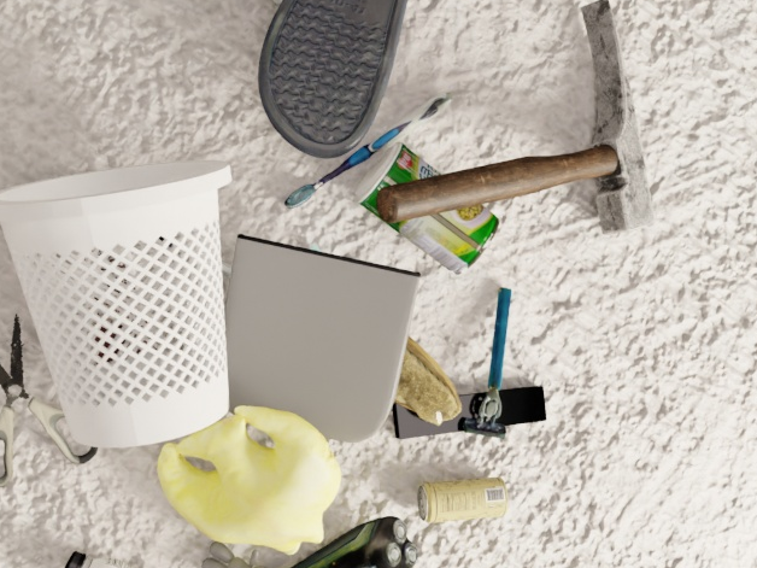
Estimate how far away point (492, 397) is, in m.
1.038
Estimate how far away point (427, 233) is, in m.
0.977
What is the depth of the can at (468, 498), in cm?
105.2
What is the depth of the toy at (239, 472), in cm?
97.2
